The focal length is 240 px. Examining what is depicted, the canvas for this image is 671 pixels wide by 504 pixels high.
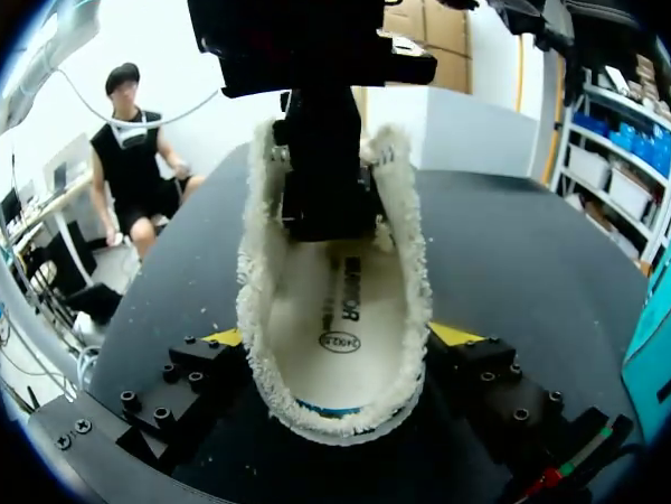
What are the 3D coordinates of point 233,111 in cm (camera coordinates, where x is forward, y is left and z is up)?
(121.4, 66.1, 88.0)

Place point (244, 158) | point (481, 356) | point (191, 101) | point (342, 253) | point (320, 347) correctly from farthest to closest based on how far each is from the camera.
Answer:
point (191, 101) → point (244, 158) → point (342, 253) → point (320, 347) → point (481, 356)

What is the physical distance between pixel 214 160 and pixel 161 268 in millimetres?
1538

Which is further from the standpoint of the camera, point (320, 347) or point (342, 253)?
point (342, 253)

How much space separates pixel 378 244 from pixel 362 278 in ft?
0.103

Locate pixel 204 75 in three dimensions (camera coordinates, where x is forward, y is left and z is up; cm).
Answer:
(100.7, 84.4, 108.9)

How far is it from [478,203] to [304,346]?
0.277 meters

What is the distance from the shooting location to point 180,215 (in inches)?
10.16

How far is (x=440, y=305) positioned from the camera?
141 mm

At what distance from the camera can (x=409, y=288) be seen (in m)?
0.085

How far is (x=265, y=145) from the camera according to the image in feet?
0.317

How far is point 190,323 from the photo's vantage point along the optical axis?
0.432ft

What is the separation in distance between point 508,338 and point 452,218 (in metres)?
0.148

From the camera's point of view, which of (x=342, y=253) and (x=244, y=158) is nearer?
(x=342, y=253)

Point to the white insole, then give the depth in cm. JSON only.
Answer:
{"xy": [338, 315], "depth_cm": 10.8}

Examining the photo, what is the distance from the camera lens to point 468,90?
1157 millimetres

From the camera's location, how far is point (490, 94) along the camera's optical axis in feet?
3.586

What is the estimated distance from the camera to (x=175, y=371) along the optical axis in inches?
2.39
